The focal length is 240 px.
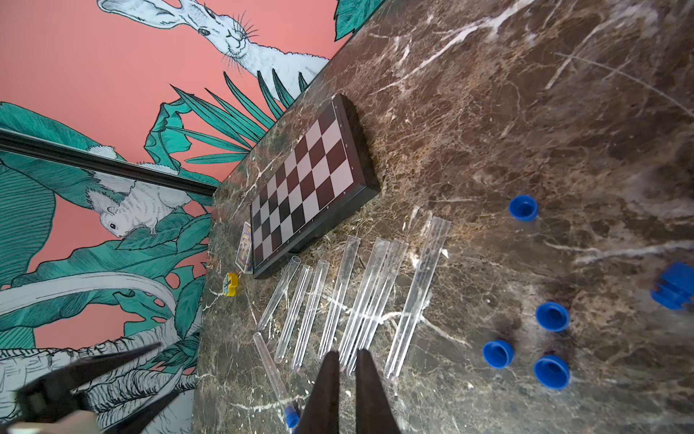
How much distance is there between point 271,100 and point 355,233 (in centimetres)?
38.1

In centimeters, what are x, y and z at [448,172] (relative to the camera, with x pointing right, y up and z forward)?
(9.7, 4.4, 22.6)

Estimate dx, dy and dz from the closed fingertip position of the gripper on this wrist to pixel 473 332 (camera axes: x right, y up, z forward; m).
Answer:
(0.102, -0.030, 0.096)

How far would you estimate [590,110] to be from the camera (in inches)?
6.32

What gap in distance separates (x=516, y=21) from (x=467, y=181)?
129 mm

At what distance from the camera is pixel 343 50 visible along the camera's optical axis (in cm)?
37.9

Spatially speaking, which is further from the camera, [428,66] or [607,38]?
[428,66]

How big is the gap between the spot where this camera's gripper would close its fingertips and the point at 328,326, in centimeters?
22.9

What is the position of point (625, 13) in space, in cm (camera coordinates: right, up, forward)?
(18.1, 12.5, 15.6)

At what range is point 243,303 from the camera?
513 mm

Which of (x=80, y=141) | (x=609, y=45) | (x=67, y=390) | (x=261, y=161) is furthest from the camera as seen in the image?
(x=80, y=141)

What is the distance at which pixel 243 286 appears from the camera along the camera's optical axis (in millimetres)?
523

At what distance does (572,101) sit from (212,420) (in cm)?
75.2

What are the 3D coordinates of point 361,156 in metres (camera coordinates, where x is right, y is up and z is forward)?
(0.021, 0.073, 0.284)

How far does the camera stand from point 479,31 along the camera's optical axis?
0.23 m

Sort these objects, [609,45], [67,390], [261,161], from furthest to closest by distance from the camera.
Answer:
[261,161], [67,390], [609,45]

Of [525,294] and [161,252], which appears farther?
[161,252]

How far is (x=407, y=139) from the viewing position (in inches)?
10.44

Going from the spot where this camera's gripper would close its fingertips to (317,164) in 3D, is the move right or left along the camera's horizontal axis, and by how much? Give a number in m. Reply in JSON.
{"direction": "left", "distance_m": 0.036}

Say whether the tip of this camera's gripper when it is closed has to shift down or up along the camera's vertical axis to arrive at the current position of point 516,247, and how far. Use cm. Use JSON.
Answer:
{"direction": "up", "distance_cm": 3.4}

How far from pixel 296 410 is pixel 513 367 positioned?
17.5cm

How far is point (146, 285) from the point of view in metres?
0.68

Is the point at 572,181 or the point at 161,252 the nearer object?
the point at 572,181

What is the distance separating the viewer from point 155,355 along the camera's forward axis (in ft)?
2.15

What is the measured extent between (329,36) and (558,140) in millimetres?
380

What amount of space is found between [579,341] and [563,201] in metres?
0.08

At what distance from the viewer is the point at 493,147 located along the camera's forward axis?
0.20 m
